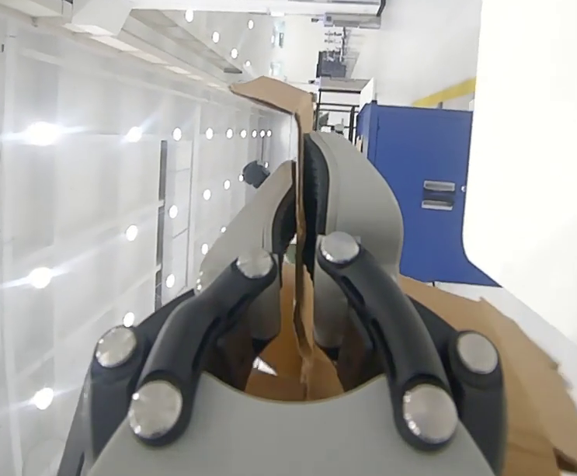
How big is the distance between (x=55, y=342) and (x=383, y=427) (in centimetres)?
509.0

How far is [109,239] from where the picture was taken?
4.953m

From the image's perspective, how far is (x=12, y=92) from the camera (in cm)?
337.3

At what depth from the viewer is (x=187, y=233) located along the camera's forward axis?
21.635ft

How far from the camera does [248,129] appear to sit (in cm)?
696.7

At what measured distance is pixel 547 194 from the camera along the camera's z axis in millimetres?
446

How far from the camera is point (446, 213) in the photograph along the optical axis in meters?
1.194

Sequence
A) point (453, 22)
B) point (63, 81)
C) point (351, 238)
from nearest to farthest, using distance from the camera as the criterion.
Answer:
point (351, 238) → point (453, 22) → point (63, 81)

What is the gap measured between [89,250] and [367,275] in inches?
203.60

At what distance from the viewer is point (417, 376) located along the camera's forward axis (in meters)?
0.067

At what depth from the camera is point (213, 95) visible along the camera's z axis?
22.119 ft

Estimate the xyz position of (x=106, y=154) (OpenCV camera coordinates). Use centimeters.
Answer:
(-234.4, -108.0, 468.7)

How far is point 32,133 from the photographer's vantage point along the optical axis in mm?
3669

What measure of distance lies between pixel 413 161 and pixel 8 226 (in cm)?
400.1

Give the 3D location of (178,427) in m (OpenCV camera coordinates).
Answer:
(-0.016, 0.028, 0.062)

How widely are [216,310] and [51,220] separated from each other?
187.08 inches

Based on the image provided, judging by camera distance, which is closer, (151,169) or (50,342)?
(50,342)

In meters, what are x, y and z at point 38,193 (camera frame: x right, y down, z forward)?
(-2.649, -0.450, 3.866)

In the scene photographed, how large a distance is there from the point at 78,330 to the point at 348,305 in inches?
207.51

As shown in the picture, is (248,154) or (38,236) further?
(248,154)

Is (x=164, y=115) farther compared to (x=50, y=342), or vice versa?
(x=164, y=115)

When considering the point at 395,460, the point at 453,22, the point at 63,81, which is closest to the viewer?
the point at 395,460

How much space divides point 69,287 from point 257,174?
3.363 m
